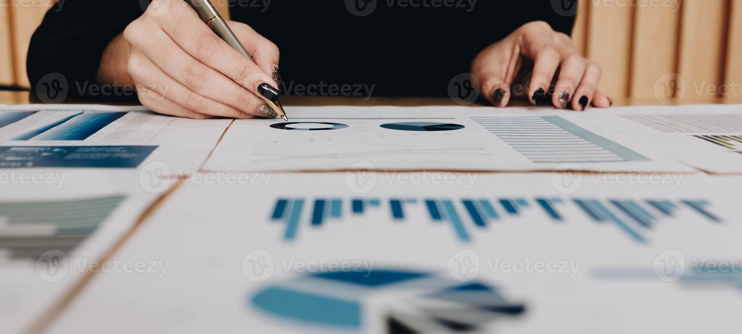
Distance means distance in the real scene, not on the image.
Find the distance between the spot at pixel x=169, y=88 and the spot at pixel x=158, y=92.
0.016 m
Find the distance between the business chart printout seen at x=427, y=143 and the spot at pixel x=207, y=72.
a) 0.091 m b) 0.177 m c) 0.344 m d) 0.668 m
b)
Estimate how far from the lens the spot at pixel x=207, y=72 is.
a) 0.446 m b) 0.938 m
a)
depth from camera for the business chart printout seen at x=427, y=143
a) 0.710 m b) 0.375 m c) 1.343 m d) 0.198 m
b)
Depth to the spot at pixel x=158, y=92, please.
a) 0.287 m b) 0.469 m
b)
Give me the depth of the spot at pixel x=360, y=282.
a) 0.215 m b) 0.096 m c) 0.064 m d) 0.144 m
a)
